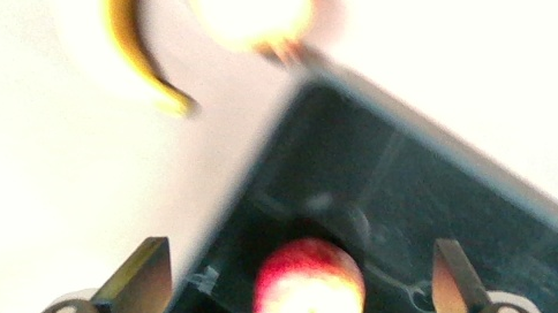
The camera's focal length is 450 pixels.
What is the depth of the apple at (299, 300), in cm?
30.4
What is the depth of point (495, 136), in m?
0.300
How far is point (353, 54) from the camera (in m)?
0.305
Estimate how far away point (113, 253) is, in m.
0.368
